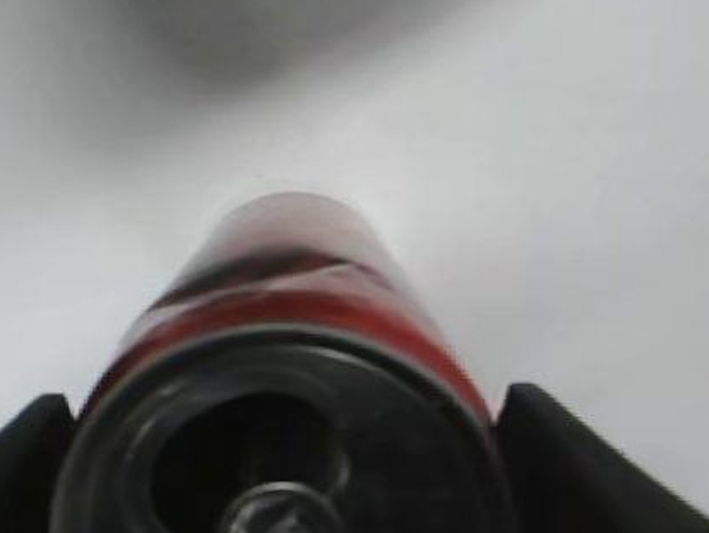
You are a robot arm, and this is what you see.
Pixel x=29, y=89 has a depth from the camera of 221mm.
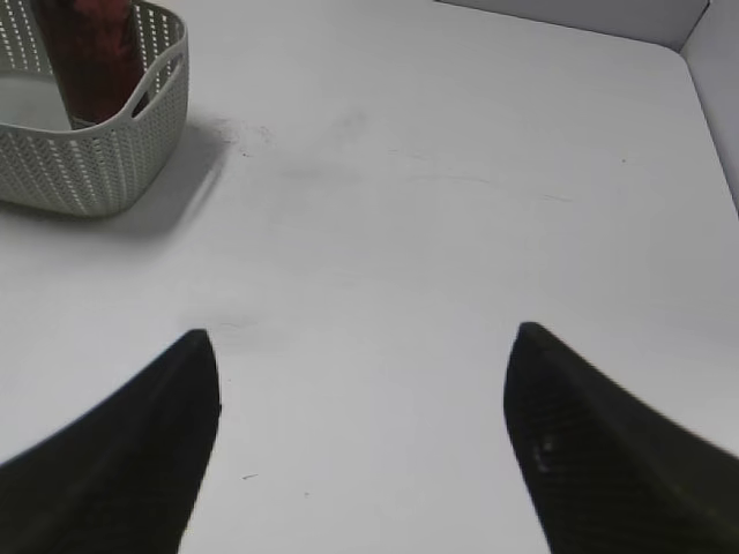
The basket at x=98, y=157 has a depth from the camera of 335mm.
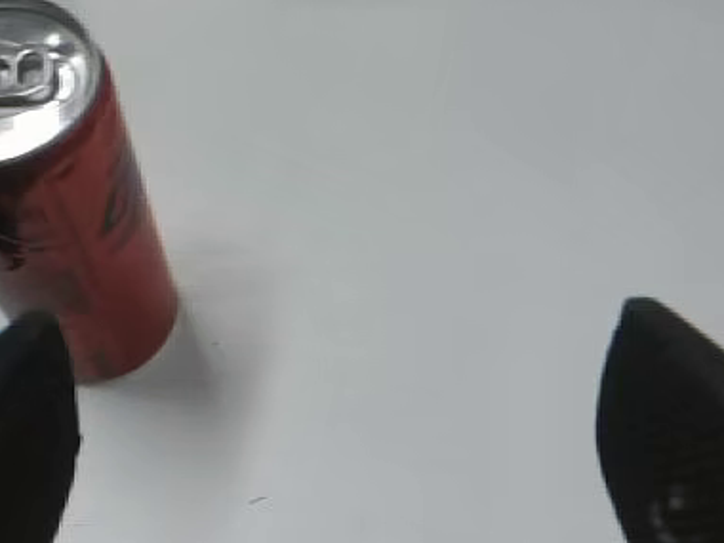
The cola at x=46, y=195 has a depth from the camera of 227mm.
